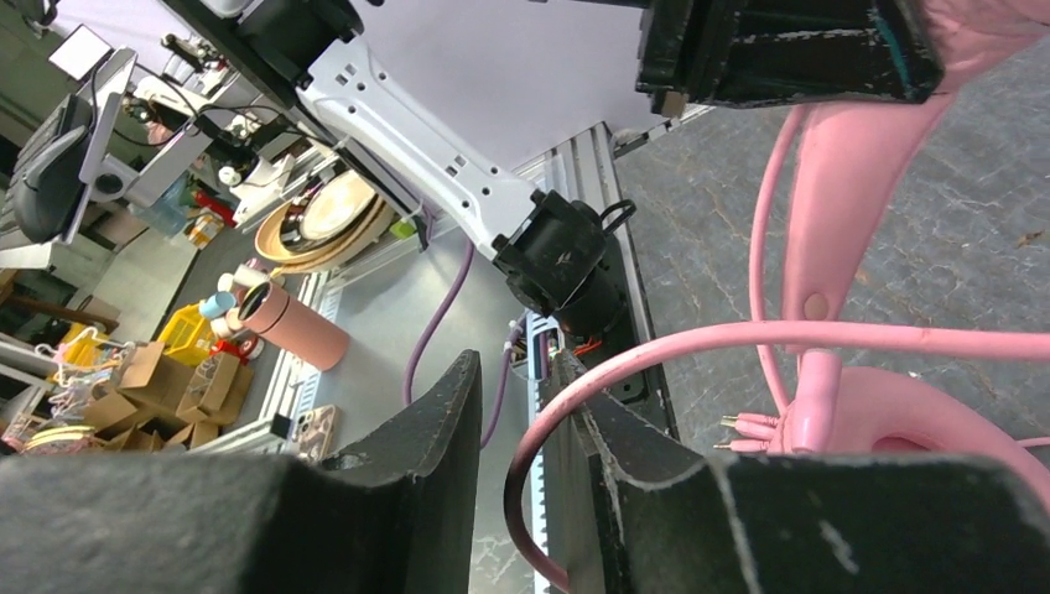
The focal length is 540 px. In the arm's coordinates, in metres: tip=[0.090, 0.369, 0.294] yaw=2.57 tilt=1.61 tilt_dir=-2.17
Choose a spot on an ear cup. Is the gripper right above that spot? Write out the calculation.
Ear cup: at (898, 415)
Spot straight below the gripper: (761, 583)
Offset right in the image: about 0.089 m
Offset up in the image: about 0.002 m
Image right, in the arm's axes = (cos(yaw), sin(yaw)) = (cos(2.57), sin(2.57)) = (-0.841, 0.541)
Image up, in the arm's axes = (-sin(yaw), cos(yaw)) = (-0.541, -0.841)
Move = offset right * image right + offset up * image up = 0.089 * (-0.841, 0.541) + 0.002 * (-0.541, -0.841) = (-0.076, 0.046) m
Target = tip + move = (0.090, 0.369) + (-0.076, 0.046) = (0.014, 0.415) m
Distance to move = sqrt((-0.076)^2 + 0.046^2) = 0.089 m
Lined up (within 0.02 m)? 0.089 >= 0.02, so no
